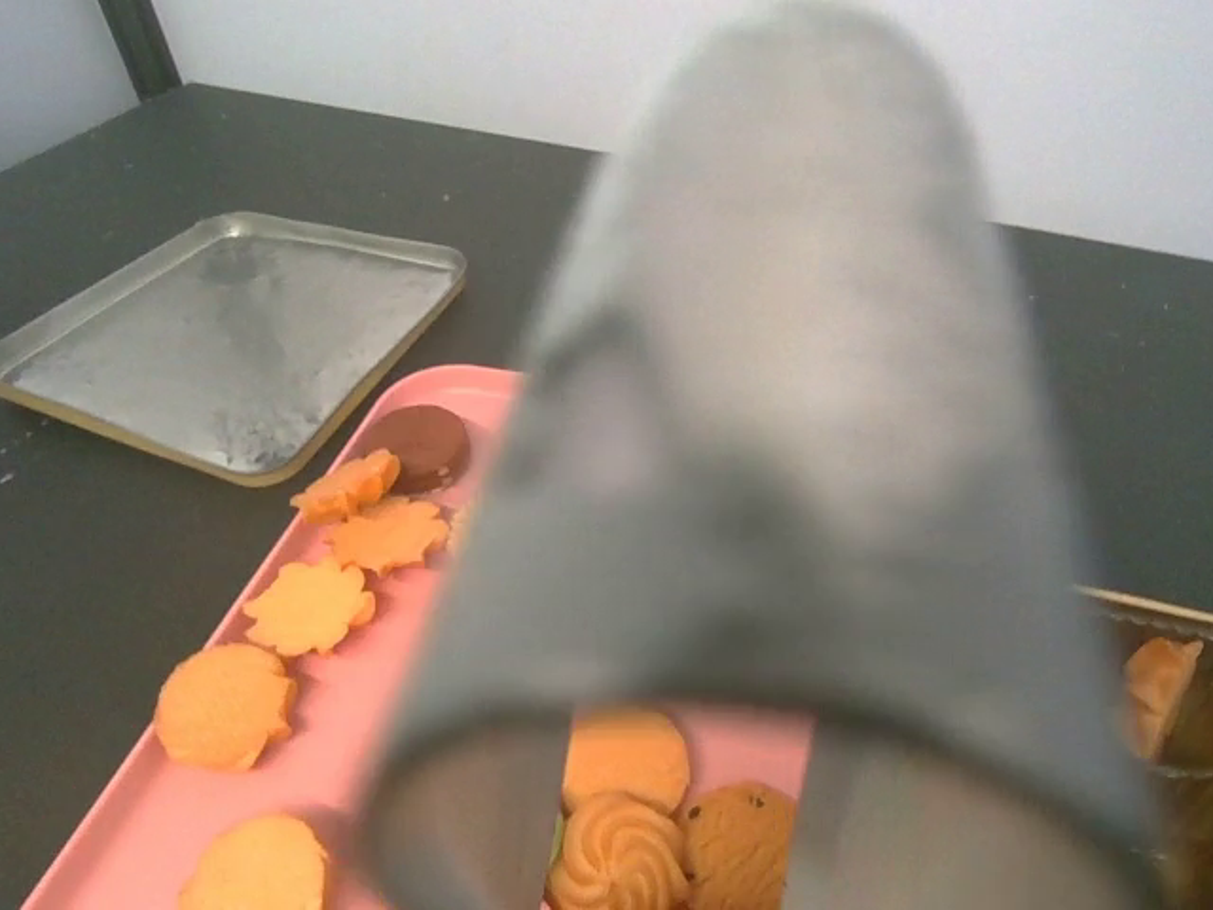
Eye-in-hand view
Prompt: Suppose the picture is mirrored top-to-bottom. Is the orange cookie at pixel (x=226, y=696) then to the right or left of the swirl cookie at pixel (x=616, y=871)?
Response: left

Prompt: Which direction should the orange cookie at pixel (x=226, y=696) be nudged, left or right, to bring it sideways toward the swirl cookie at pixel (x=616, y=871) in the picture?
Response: right

